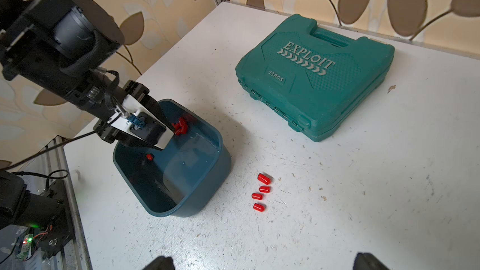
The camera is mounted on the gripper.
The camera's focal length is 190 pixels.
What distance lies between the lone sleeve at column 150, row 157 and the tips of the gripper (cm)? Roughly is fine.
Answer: 42 centimetres away.
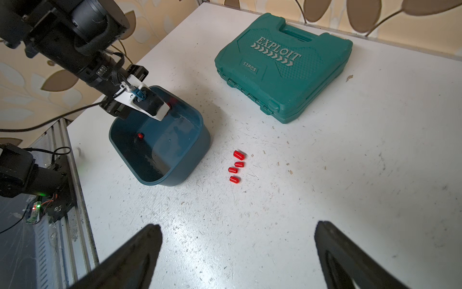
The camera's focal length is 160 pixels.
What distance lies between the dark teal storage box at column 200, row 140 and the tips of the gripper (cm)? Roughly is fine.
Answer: 23 centimetres away.
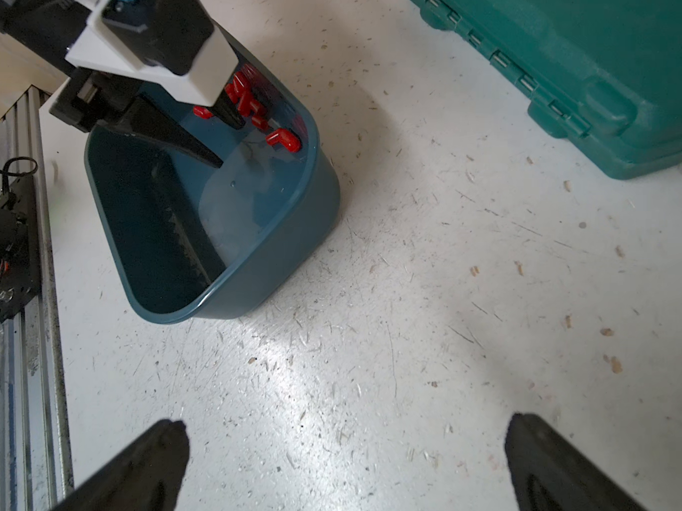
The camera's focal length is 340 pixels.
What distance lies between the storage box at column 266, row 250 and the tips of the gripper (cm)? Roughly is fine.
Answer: 13 centimetres away.
